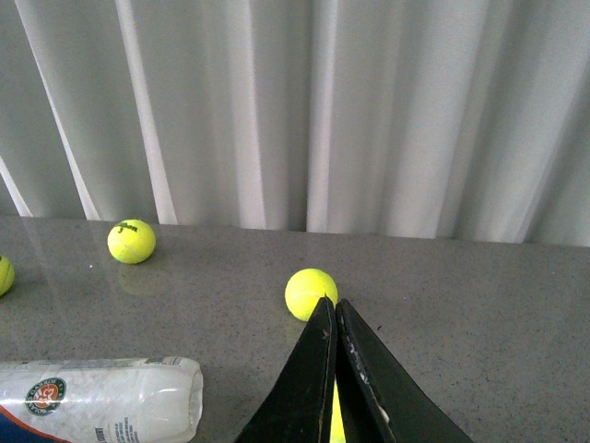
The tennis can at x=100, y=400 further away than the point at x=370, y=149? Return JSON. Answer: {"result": false}
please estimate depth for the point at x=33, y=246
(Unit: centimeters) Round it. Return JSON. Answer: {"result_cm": 64}
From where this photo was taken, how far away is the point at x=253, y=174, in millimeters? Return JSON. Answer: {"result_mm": 635}
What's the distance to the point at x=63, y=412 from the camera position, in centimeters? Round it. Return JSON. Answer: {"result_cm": 28}
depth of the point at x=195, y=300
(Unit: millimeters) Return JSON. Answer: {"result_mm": 521}
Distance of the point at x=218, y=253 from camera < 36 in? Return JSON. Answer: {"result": true}
